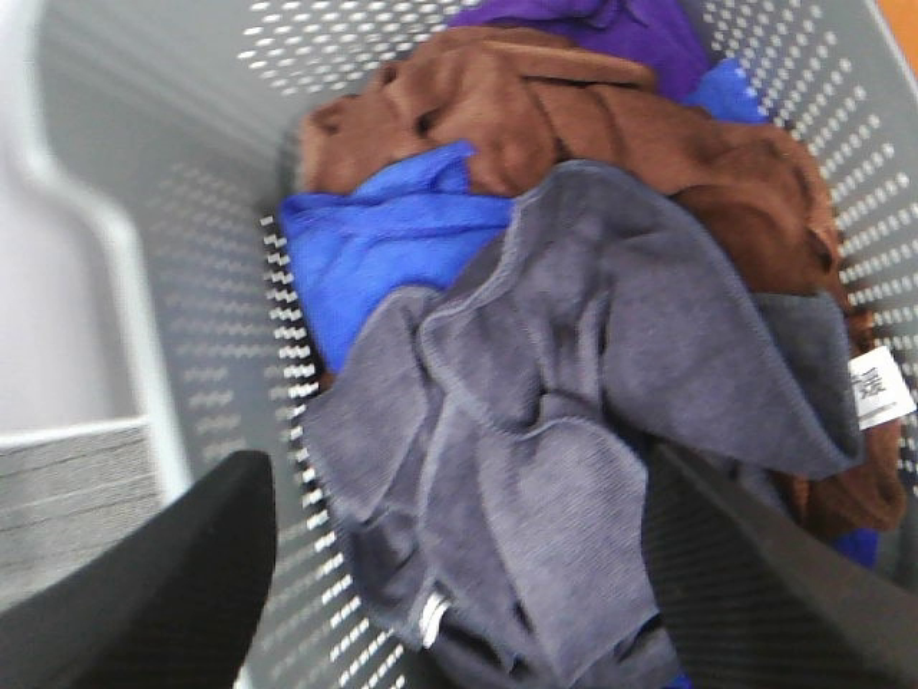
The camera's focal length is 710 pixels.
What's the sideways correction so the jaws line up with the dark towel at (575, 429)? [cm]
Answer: About 5.0 cm to the right, I think.
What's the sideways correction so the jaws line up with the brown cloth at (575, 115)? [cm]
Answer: About 5.8 cm to the right, I think.
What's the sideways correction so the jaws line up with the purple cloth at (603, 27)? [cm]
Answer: About 7.9 cm to the right, I think.
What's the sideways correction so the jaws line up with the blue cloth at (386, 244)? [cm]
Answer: About 3.0 cm to the left, I think.
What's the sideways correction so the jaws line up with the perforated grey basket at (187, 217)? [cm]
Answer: About 11.4 cm to the left, I think.
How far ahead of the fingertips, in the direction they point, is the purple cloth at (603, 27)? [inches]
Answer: 11.4 in or so.
